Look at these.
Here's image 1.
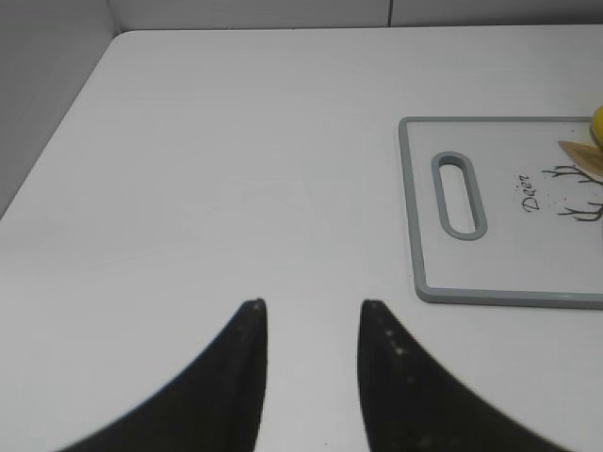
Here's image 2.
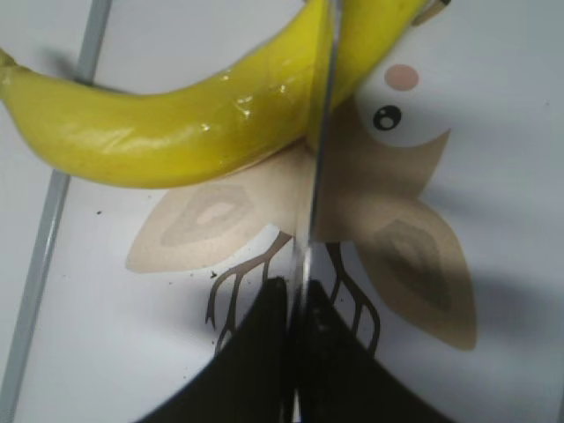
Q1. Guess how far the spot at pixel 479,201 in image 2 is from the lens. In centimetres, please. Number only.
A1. 16.8

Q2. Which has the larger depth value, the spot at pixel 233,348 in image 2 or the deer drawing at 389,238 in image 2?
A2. deer drawing at 389,238 in image 2

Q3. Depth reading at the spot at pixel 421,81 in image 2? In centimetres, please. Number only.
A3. 17.0

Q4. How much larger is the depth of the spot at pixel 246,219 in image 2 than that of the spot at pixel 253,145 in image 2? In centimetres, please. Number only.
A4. 2.7

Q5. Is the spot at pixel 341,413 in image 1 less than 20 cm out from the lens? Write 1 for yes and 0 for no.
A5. 0

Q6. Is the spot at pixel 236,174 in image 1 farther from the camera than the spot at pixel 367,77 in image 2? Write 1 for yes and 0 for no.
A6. 1

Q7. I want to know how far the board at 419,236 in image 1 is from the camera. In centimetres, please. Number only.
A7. 40.5

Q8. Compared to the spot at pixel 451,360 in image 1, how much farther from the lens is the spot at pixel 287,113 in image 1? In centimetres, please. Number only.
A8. 19.5

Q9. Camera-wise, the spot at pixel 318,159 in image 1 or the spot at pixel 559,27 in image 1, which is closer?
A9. spot at pixel 318,159 in image 1

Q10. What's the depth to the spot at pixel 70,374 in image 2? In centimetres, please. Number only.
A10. 17.0

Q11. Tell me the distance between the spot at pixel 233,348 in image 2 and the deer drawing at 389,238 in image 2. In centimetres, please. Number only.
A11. 10.0

